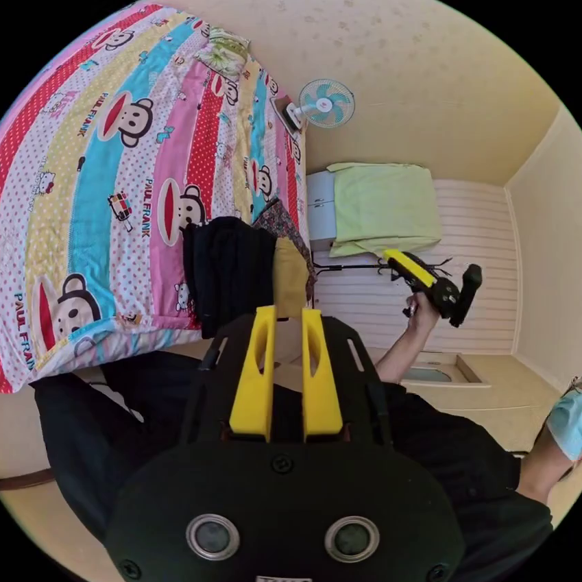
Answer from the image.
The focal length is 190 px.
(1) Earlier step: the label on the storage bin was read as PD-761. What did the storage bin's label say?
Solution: The storage bin's label said PD-761.
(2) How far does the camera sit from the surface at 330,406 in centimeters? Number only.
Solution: 6
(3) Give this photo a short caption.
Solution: Handheld grippers in a bedroom
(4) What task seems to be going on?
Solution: Someone appears to be using handheld grippers to handle or sort clothes.
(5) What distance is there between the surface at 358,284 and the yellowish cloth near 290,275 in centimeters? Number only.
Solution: 161
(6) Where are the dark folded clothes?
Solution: The dark folded clothes are on the bed, on top of the patterned bedding.
